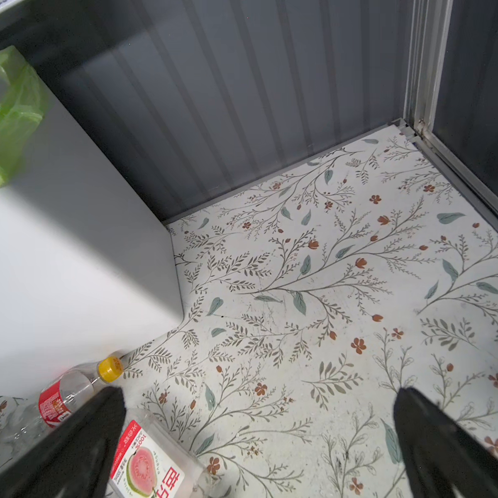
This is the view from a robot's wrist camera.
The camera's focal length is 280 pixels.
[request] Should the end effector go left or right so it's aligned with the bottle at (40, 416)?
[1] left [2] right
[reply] 1
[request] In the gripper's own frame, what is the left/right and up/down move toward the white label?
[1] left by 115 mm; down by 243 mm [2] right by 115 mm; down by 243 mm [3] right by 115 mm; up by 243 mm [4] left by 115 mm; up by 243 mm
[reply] 1
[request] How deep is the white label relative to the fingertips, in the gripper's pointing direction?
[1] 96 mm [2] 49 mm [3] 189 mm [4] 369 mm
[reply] 1
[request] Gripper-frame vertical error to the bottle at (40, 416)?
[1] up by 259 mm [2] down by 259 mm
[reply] 2
